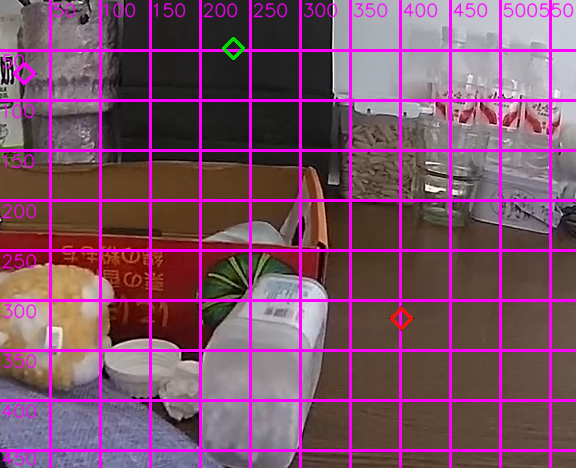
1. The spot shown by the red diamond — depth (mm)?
447 mm
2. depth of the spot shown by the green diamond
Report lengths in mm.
727 mm
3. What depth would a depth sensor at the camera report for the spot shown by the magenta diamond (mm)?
752 mm
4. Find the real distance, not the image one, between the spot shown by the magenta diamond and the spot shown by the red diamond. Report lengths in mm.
588 mm
